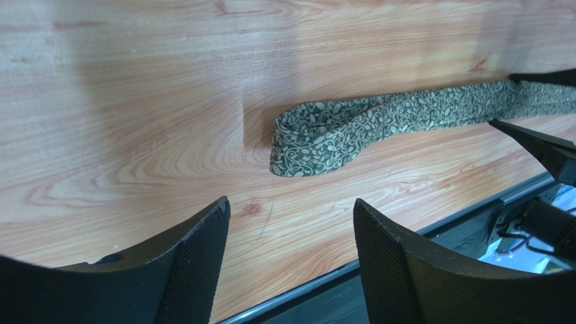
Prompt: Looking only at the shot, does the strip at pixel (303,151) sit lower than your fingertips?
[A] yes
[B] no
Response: [B] no

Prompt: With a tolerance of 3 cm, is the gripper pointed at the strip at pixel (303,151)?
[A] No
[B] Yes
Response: [B] Yes

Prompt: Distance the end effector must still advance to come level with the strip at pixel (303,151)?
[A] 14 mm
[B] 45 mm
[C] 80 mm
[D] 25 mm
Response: [B] 45 mm

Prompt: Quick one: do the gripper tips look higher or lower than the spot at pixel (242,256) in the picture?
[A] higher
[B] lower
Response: [A] higher

